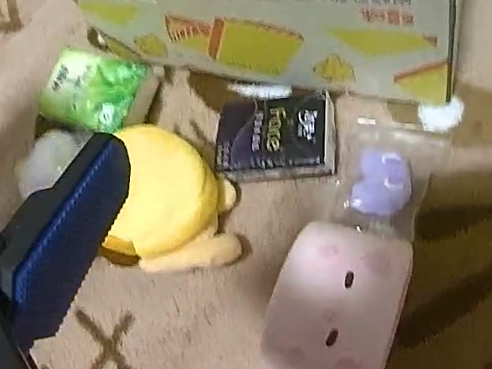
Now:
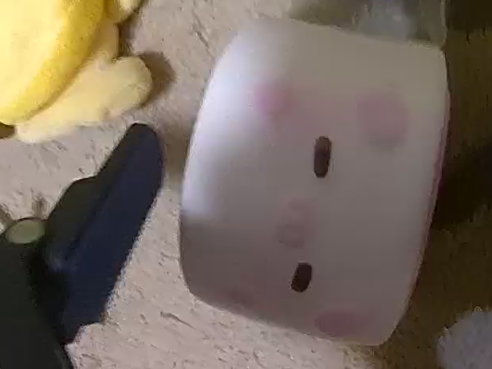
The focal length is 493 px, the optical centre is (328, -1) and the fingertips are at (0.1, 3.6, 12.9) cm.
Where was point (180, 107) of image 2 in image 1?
[254, 267]
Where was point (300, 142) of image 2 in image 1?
[338, 271]
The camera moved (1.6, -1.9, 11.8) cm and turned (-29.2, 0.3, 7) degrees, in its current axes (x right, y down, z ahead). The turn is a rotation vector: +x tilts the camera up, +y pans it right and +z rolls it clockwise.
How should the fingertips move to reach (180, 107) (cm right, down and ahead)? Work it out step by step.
Same point in image 1: (254, 267)
Lens distortion: too large to triangulate
Depth ≈ 15.2 cm
Right of the camera ≈ -4.8 cm
Down from the camera ≈ 3.5 cm
From the fingertips = (right, down, depth) - fingertips = (-4.8, 3.5, 15.2) - (0.1, 3.6, 12.9) = (-4.9, -0.1, 2.3) cm
Would the fingertips close on that exact spot? no
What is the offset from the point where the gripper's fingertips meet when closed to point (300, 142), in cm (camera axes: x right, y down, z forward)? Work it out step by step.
Same point in image 1: (338, 271)
Lens distortion: too large to triangulate
Depth ≈ 9.4 cm
Right of the camera = (x - centre x) × depth / focal length = (300 - 328) × 9.4 / 493 = -0.5 cm
Down from the camera = (y - centre y) × depth / focal length = (142 - (-1)) × 9.4 / 493 = 2.7 cm
From the fingertips = (right, down, depth) - fingertips = (-0.5, 2.7, 9.4) - (0.1, 3.6, 12.9) = (-0.6, -0.9, -3.5) cm
Would the fingertips close on that exact spot? maybe
